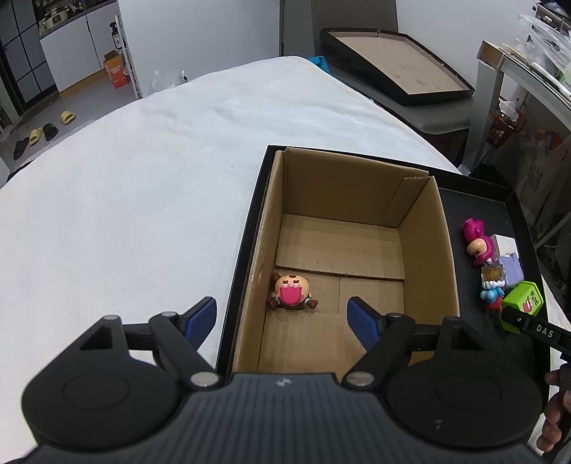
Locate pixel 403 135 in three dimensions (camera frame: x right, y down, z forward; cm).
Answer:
(20.1, -17.1, 38.6)

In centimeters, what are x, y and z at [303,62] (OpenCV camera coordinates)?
(5.0, -41.9, 53.1)

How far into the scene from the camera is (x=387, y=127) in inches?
15.60

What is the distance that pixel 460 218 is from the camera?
0.980 feet

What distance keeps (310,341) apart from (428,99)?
581 mm

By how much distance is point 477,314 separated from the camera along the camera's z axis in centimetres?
23.4

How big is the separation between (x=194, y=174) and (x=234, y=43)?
50.75 inches

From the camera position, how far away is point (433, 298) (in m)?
0.185

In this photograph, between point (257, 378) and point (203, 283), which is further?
point (203, 283)

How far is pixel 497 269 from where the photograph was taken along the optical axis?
221 millimetres

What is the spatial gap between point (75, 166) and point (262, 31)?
135.0 cm

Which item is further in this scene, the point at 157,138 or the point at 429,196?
the point at 157,138

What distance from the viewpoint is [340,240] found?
0.272 meters

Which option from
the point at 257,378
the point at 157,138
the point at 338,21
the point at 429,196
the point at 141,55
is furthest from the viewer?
the point at 141,55

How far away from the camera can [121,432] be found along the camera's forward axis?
1.42 inches

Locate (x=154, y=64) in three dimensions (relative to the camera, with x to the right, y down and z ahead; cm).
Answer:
(-65.4, -89.2, 102.6)

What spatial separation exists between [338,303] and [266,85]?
1.448 feet

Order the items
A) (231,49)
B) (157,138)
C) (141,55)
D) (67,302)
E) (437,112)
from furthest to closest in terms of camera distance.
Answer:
(231,49) > (141,55) > (437,112) > (157,138) > (67,302)

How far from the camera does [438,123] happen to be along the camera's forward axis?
47.2cm

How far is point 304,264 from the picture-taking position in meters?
0.256

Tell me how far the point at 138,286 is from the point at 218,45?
1410mm

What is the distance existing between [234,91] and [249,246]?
361 mm

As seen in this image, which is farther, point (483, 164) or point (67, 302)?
point (483, 164)
